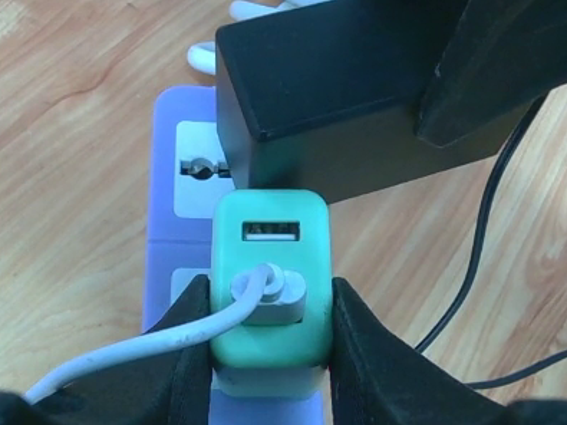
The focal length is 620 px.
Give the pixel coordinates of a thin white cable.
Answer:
[119,358]

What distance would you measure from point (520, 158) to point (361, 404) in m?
0.200

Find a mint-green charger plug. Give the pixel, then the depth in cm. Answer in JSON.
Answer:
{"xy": [270, 239], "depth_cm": 13.4}

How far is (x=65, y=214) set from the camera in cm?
20.8

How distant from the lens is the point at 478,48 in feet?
0.347

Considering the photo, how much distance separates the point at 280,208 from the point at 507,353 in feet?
0.404

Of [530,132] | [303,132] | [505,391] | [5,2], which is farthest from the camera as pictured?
[530,132]

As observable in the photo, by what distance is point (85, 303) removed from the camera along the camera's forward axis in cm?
19.6

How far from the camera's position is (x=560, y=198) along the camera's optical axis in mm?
250

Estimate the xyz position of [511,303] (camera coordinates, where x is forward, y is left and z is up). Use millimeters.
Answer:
(225, -83, -33)

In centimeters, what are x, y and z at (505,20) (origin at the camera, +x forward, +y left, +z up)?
(9.8, -3.5, 3.0)

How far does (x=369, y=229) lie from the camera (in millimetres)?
227

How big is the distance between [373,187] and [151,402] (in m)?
0.092

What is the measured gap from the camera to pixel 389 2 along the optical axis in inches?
5.29

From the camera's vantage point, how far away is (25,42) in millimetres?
234

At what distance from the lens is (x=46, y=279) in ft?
0.646

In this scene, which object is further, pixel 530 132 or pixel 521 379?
pixel 530 132

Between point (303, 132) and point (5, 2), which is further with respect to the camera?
point (5, 2)

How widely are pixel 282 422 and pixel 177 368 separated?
0.066 meters
